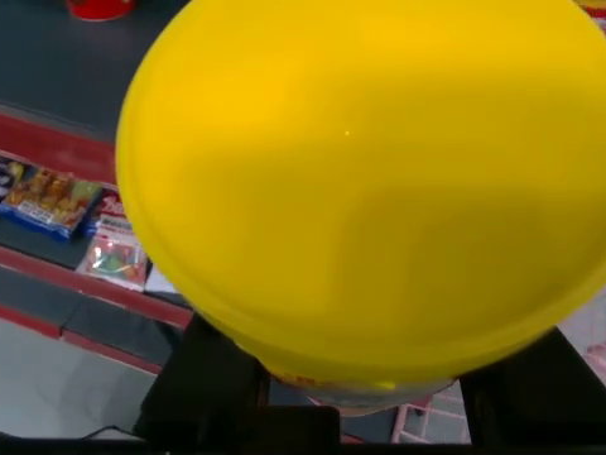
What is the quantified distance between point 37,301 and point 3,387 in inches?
8.61

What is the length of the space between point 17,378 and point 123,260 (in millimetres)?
639

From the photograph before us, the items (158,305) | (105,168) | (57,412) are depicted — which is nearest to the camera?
(105,168)

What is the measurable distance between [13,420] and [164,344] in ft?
1.30

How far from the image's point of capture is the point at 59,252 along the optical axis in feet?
2.50

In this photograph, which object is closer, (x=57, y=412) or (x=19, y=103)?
(x=19, y=103)

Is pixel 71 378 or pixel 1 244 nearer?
pixel 1 244

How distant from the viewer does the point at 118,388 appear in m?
1.07

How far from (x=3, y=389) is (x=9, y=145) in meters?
0.98

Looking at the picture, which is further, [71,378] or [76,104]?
[71,378]

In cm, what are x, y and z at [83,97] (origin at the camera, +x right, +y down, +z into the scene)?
(-19.4, -11.5, 38.0)

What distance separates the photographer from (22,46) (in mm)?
425

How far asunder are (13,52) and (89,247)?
403 millimetres

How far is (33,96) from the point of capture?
382 mm

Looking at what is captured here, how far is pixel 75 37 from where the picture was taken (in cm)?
43.2

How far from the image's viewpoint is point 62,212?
0.78m

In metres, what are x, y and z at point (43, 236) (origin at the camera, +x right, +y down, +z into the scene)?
(-0.466, 0.017, 0.774)

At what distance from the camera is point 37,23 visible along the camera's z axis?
447 millimetres

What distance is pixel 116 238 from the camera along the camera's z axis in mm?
747

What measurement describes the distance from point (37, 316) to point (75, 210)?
1.689ft

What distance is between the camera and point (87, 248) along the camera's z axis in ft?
2.50

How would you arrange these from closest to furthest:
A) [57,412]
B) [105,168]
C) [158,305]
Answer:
[105,168] → [158,305] → [57,412]

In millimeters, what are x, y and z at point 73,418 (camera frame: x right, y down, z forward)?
(-559, 468, 1049)
